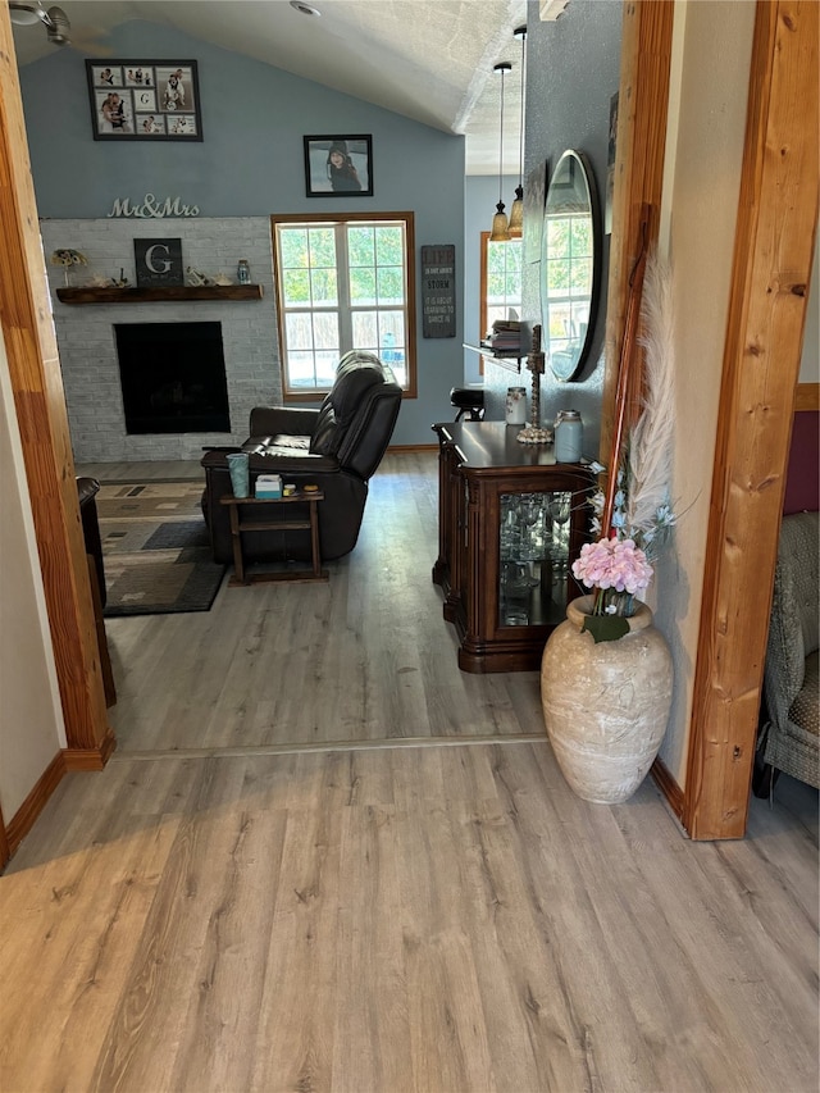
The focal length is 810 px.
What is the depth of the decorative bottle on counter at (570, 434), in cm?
297.5
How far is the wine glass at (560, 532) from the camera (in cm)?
308.8
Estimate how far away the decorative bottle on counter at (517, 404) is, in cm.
365.4
